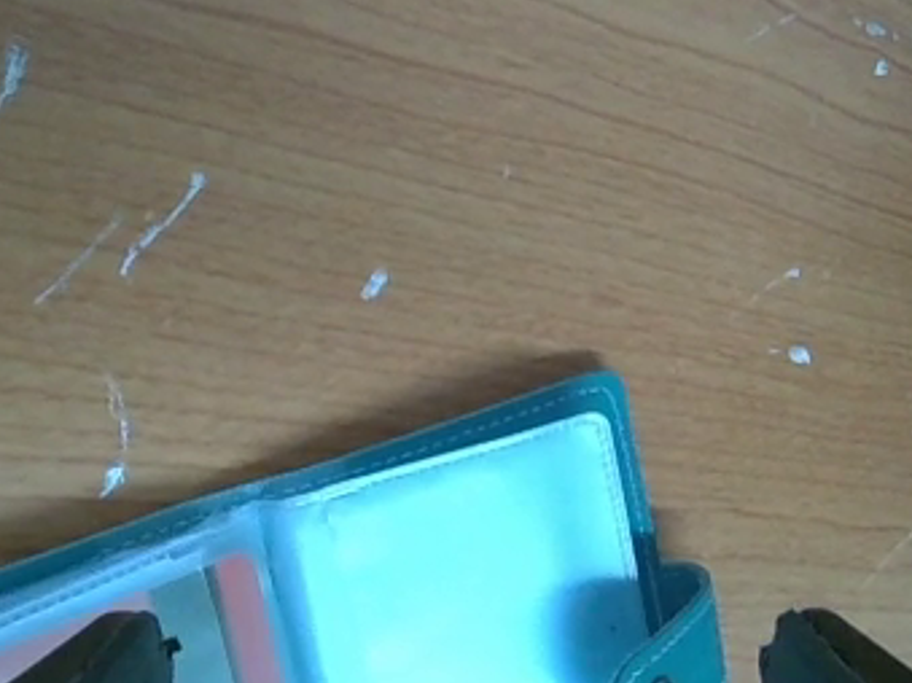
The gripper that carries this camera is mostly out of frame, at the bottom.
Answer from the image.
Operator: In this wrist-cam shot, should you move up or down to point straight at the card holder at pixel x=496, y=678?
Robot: Down.
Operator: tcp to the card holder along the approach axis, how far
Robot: Around 6.3 cm.
